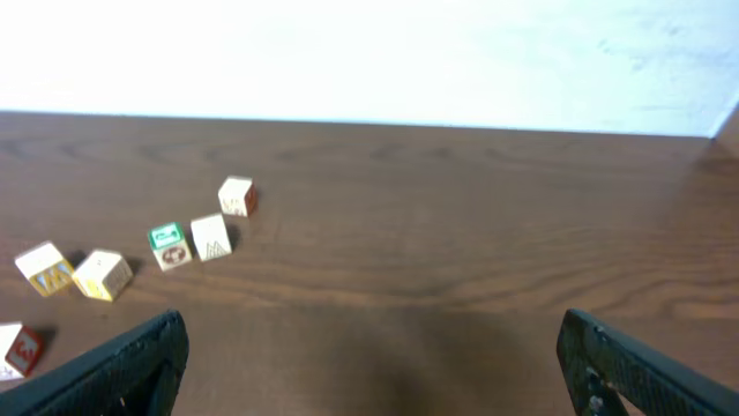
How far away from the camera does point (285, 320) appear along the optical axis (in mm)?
329

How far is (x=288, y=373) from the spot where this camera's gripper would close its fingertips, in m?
0.23

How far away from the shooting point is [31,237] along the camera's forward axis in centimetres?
39.1

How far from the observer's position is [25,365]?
11.25 inches

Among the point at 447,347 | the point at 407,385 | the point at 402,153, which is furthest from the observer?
the point at 402,153

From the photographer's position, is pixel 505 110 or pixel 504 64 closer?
pixel 504 64

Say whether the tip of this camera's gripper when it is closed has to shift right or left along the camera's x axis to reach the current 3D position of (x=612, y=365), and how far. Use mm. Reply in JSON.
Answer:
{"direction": "right", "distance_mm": 50}

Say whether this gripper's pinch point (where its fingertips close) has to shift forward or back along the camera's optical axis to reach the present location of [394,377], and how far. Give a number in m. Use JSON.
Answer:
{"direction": "forward", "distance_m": 0.200}

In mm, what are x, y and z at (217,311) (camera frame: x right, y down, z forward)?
(-132, 94, 334)

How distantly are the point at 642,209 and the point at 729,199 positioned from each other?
131mm

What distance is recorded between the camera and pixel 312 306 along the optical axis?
34.1cm

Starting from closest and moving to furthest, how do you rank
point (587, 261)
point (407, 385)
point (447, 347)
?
point (407, 385) < point (447, 347) < point (587, 261)

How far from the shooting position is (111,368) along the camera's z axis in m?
0.07

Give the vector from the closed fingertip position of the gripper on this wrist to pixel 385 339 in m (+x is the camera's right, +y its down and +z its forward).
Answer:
(0.017, 0.078, 0.224)

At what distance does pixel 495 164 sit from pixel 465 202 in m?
0.10

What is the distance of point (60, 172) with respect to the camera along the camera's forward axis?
18.76 inches

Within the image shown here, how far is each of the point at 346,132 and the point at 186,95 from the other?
0.25m

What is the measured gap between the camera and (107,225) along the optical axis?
16.08 inches

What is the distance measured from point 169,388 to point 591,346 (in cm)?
9.7

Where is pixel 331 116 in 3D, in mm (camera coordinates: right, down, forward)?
(-53, -142, 590)

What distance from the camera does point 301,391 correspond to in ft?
0.93

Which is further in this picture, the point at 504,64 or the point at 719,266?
the point at 504,64

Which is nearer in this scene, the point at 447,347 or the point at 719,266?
the point at 447,347

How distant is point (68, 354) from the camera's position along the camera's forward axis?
299 millimetres

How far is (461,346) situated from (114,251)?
35.2 centimetres

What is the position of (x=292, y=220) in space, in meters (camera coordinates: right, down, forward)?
(-0.083, 0.015, 0.425)
